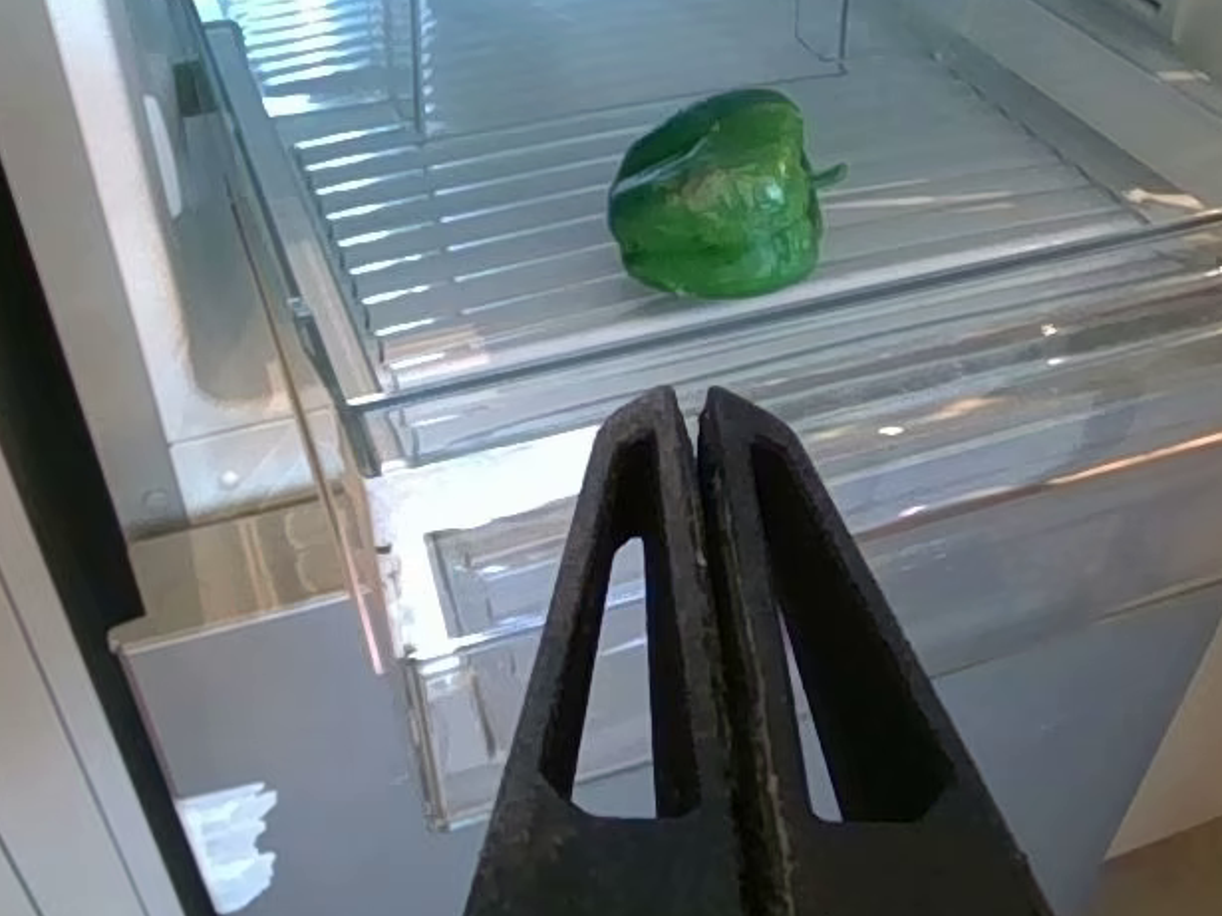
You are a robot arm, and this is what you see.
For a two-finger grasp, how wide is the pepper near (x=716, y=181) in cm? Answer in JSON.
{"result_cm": 8.4}
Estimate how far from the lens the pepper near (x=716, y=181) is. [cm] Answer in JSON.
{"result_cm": 50.5}
